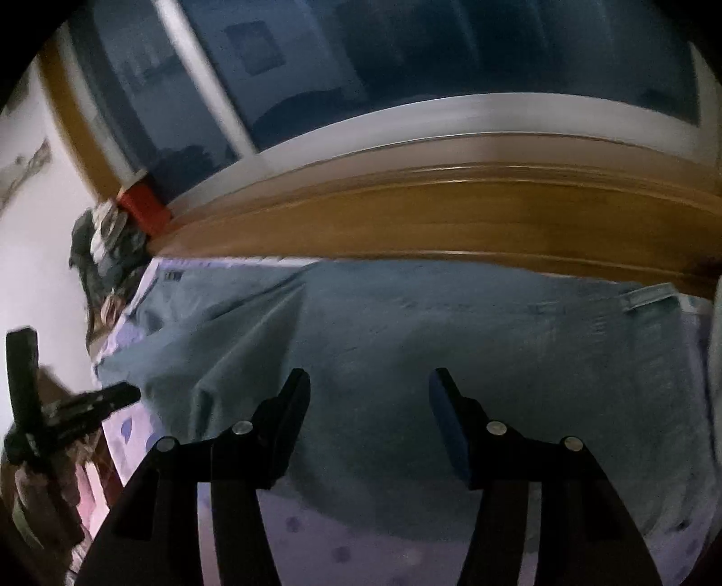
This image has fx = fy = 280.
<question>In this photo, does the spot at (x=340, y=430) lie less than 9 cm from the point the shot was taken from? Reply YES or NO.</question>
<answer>NO</answer>
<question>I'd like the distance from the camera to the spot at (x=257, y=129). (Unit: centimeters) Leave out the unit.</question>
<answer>35.3</answer>
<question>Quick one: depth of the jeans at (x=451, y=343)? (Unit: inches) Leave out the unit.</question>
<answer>7.0</answer>
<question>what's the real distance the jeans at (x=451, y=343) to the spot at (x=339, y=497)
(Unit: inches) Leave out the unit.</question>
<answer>4.9</answer>
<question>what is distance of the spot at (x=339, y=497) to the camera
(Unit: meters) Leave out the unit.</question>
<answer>0.137</answer>
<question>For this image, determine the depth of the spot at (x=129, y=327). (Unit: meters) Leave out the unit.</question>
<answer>0.470</answer>
